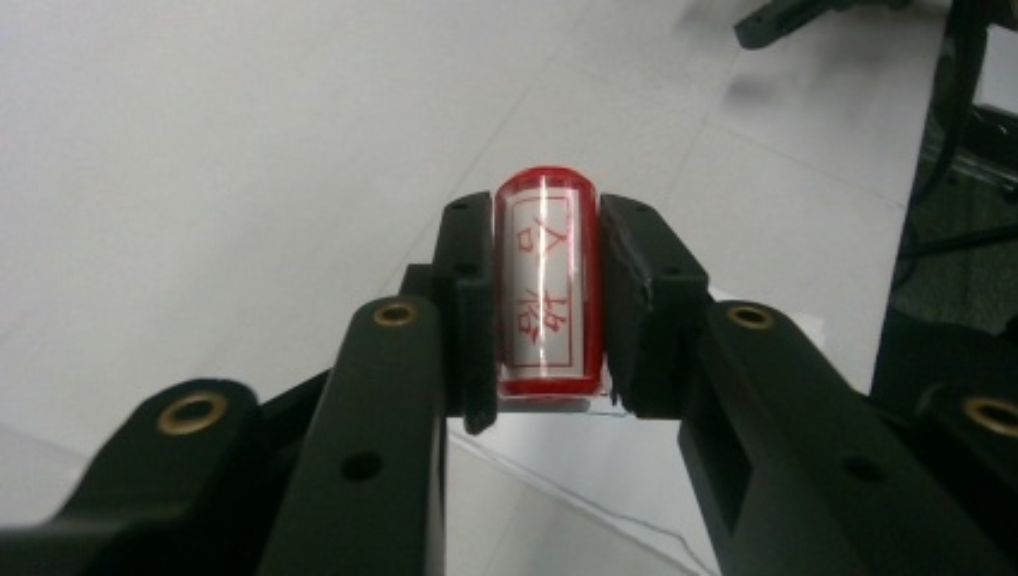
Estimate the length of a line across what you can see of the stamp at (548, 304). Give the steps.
Actual span ≈ 4.7 cm
Opposite edges: (544, 166), (552, 397)
Span in pixels = sqrt((552 - 544)^2 + (397 - 166)^2) = 231 px
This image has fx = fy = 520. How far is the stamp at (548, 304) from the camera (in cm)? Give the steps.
Depth = focal length * actual span / span in pixels = 520 * 4.7 / 231 = 10.6 cm
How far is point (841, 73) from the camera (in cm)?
30.4
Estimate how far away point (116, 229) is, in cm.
23.5
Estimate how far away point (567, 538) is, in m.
0.186
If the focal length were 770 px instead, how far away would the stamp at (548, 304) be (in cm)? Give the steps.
Depth = focal length * actual span / span in pixels = 770 * 4.7 / 231 = 15.7 cm
